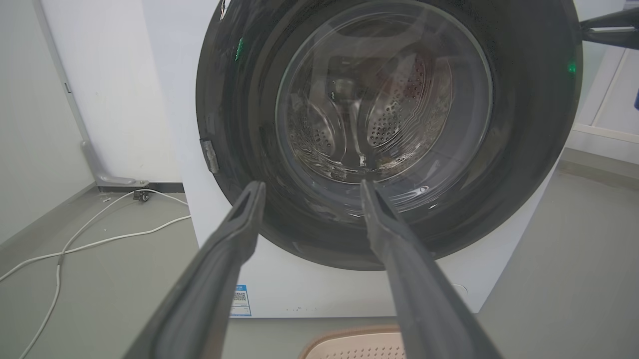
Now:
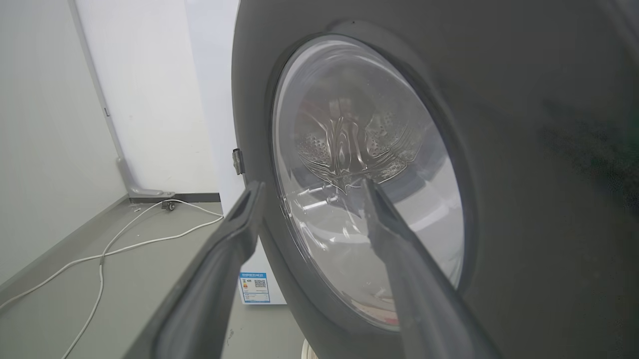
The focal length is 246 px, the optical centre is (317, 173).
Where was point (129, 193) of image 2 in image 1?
[96, 181]
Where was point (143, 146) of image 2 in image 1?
[111, 129]
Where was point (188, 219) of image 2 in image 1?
[163, 212]
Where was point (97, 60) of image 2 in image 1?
[54, 26]
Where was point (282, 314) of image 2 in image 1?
[266, 326]
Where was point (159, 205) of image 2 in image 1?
[131, 195]
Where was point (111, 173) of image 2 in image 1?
[74, 159]
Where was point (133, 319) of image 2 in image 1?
[91, 332]
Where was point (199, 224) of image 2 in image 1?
[175, 218]
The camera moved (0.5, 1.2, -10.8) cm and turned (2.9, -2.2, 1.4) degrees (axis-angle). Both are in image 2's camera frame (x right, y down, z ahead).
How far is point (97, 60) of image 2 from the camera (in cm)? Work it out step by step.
Match in image 1: (54, 26)
Lens distortion: too large to triangulate
Depth by eye ≈ 92.6 cm
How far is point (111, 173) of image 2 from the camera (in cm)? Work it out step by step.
Match in image 1: (74, 159)
Lens distortion: too large to triangulate
Depth by eye ≈ 105.4 cm
